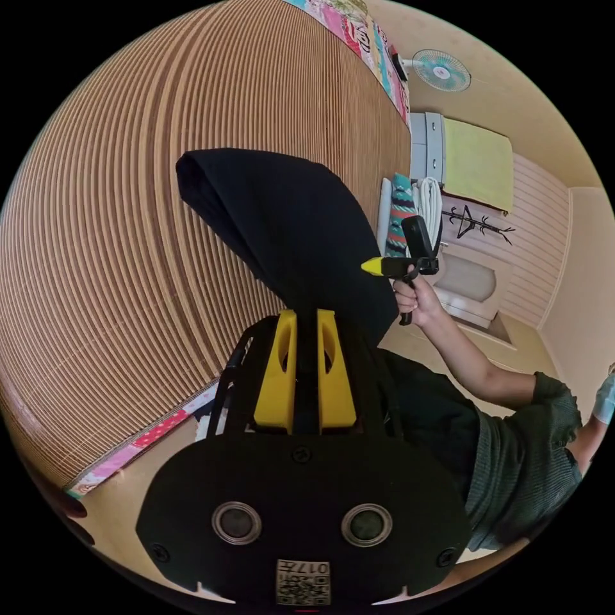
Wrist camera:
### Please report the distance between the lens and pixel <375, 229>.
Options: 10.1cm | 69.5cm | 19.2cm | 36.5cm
69.5cm

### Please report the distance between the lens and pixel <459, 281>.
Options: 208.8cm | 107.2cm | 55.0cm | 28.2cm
208.8cm

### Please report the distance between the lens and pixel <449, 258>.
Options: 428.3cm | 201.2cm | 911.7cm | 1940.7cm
201.2cm

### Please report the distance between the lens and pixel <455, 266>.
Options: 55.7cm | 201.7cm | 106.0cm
201.7cm

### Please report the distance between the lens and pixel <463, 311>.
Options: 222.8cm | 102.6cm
222.8cm

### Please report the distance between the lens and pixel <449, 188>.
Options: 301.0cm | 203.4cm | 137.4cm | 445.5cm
137.4cm

